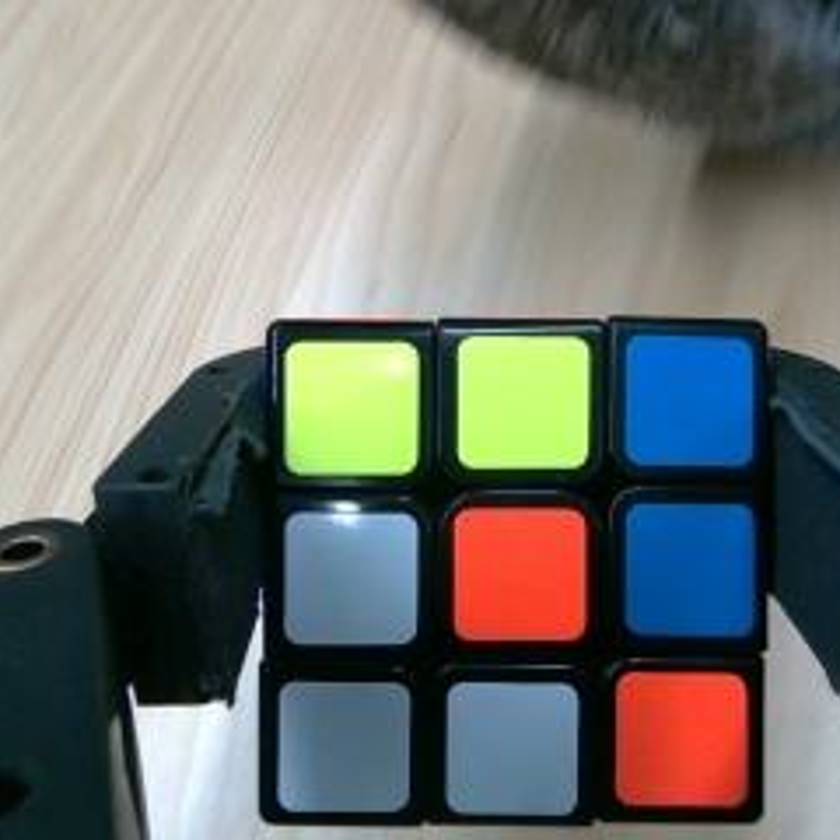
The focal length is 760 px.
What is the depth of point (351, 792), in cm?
8.9
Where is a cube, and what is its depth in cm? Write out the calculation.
Position in the image: (519, 568)
Opposite edges: (453, 575), (586, 575)
Size in the image = 586 − 453 = 133 px
Real size ≈ 1.6 cm
Depth = focal length × real size / size in the image = 760 × 1.6 / 133 = 9.1 cm
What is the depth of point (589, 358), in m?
0.094
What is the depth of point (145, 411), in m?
0.224
